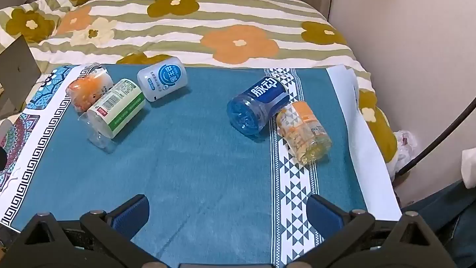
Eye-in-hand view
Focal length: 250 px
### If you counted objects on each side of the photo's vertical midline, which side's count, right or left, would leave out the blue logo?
right

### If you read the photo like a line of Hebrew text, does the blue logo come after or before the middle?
after

